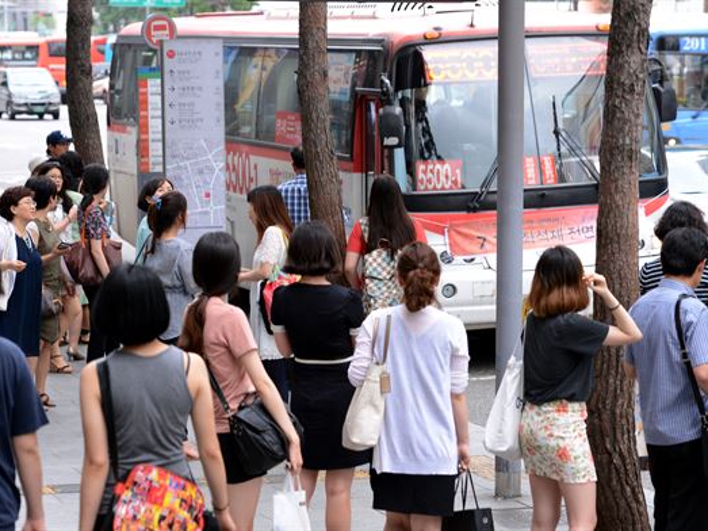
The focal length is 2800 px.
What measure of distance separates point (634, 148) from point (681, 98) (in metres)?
36.0

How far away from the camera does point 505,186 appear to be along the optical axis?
50.2 ft

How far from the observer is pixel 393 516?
12.0m

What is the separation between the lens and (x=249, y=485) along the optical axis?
11738 millimetres

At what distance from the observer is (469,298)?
77.5 feet

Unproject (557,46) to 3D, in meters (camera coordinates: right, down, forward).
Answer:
(1.82, -1.95, 25.01)

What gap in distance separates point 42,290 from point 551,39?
701 centimetres

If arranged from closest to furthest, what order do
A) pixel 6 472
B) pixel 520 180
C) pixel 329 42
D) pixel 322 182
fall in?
pixel 6 472 → pixel 520 180 → pixel 322 182 → pixel 329 42

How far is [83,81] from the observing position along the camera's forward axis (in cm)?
3012

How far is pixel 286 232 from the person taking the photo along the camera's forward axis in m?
16.0

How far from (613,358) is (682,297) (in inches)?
56.0

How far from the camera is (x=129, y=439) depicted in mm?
8896

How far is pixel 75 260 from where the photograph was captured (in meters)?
20.3

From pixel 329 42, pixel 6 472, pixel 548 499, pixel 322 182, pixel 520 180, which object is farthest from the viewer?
pixel 329 42

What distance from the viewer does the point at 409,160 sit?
23.7 m

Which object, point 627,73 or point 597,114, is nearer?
point 627,73

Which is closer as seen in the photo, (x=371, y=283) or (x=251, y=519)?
(x=251, y=519)

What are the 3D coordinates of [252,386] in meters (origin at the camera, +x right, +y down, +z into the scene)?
(-0.42, 0.50, 11.49)

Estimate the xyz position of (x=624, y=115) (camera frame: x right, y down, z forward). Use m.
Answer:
(1.28, -0.70, 13.19)

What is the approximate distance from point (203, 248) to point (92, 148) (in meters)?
19.1

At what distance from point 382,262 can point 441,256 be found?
757 cm

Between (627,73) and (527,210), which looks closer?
(627,73)

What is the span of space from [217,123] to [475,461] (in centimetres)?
501
